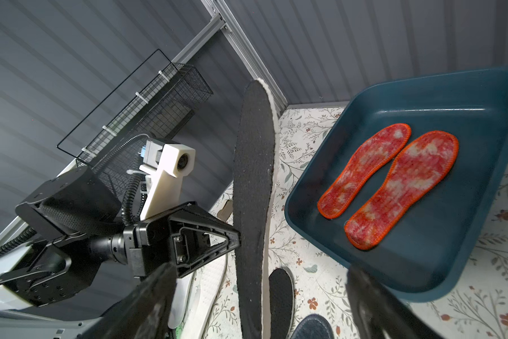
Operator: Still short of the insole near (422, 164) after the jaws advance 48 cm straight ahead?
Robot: No.
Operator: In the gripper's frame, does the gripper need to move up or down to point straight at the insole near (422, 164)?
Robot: Down.
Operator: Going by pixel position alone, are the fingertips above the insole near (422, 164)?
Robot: No.
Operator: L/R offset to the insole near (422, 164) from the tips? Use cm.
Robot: 26.5 cm right.
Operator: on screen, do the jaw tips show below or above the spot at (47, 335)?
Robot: Above.
